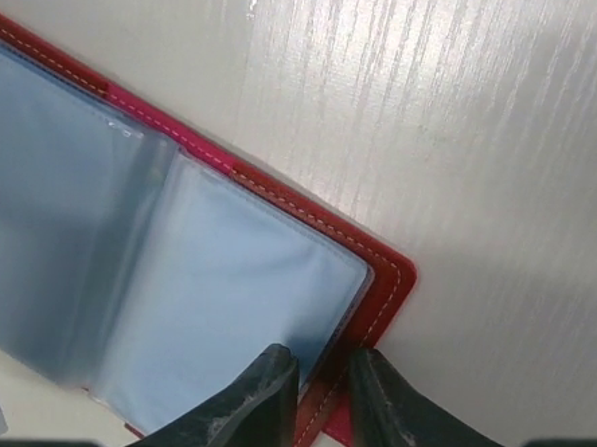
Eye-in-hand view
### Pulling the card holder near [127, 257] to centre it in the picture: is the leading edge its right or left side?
Right

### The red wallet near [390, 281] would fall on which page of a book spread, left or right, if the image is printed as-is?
Right

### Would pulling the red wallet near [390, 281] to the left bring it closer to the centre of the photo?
Yes

